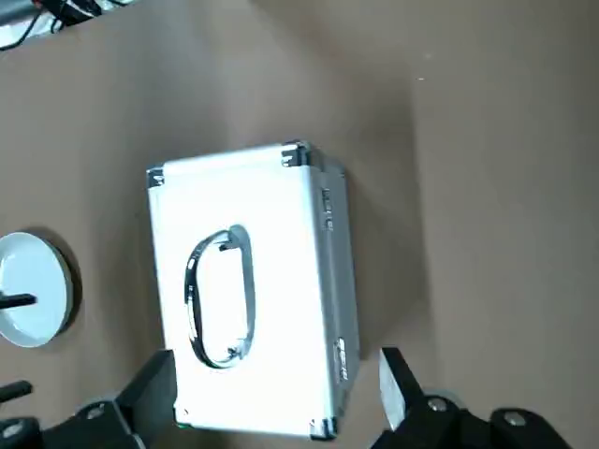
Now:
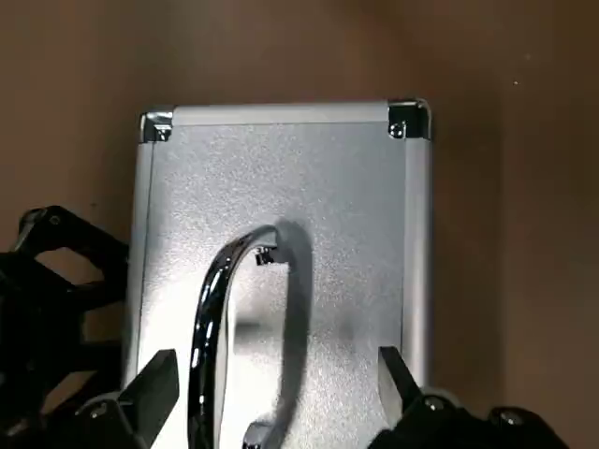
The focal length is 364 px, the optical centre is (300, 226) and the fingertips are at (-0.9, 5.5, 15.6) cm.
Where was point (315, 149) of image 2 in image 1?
[243, 179]
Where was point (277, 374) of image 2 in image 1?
[243, 309]
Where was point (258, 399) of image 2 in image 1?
[235, 325]
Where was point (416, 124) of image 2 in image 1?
[298, 158]
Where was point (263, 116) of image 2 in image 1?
[212, 163]
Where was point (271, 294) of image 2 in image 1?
[232, 266]
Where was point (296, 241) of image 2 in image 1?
[241, 235]
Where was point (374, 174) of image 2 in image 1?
[278, 191]
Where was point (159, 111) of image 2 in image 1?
[155, 167]
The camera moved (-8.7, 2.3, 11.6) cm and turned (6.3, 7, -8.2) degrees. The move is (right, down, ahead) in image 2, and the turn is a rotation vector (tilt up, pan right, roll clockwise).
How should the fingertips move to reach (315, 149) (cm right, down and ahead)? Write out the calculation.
In image 1: (243, 179)
Lens distortion: small
Without the rotation = (243, 179) rotated by (-6.3, -7, 8.2) degrees = (202, 208)
Parallax in x = 202 - 315 = -113 px
Pixels from centre = 202 - 300 = -98 px
Depth = (focal length × move right - pixels from centre × move ahead) / parallax = (364 × (-8.7) - (-98) × 11.6) / (-113) = (-3166.8 - (-1136.8)) / (-113) = -2030 / (-113) = 18.0 cm
Right of the camera = (x - centre x) × depth / focal length = (315 - 300) × 18.0 / 364 = 0.7 cm
Down from the camera = (y - centre y) × depth / focal length = (149 - 226) × 18.0 / 364 = -3.8 cm
From the fingertips = (right, down, depth) - fingertips = (0.7, -3.8, 18.0) - (-0.9, 5.5, 15.6) = (1.6, -9.3, 2.4) cm
If I closed now, would that point be between the fingertips? no
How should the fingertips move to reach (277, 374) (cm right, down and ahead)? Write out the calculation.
In image 1: (243, 309)
Lens distortion: small
Without the rotation = (243, 309) rotated by (-6.3, -7, 8.2) degrees = (179, 342)
Parallax in x = 179 - 277 = -98 px
Pixels from centre = 179 - 300 = -121 px
Depth = (focal length × move right - pixels from centre × move ahead) / parallax = (364 × (-8.7) - (-121) × 11.6) / (-98) = (-3166.8 - (-1403.6)) / (-98) = -1763.2 / (-98) = 18.0 cm
Right of the camera = (x - centre x) × depth / focal length = (277 - 300) × 18.0 / 364 = -1.1 cm
Down from the camera = (y - centre y) × depth / focal length = (374 - 226) × 18.0 / 364 = 7.3 cm
From the fingertips = (right, down, depth) - fingertips = (-1.1, 7.3, 18.0) - (-0.9, 5.5, 15.6) = (-0.2, 1.8, 2.4) cm
If I closed now, would that point be between the fingertips? no
